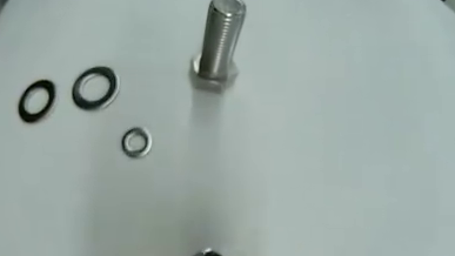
With the camera unmoved, the horizontal direction the small washer at pixel (134,141) must move in to be centred is right.
the on-screen vertical direction for getting the small washer at pixel (134,141) to the large bolt at pixel (220,40) is up
Moving the large bolt at pixel (220,40) over to the small washer at pixel (134,141) requires a horizontal shift in the frame to the left.
